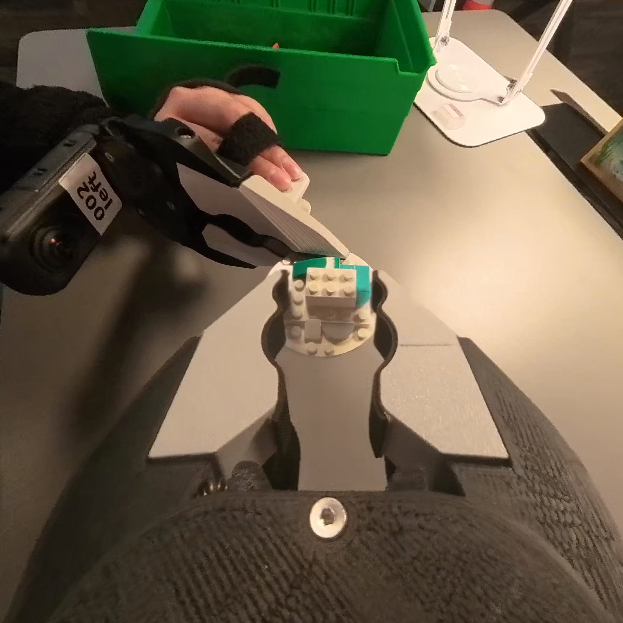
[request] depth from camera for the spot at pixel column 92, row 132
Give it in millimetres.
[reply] ~186 millimetres
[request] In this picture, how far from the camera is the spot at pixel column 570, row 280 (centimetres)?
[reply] ~29.2 centimetres
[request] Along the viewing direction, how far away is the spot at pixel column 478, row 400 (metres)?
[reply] ~0.072 metres
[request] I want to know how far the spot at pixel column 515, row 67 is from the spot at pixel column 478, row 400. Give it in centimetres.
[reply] ~61.8 centimetres
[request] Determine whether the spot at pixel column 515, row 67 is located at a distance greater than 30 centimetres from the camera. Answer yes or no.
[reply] yes
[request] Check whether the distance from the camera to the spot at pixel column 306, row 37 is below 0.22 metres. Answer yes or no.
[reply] no
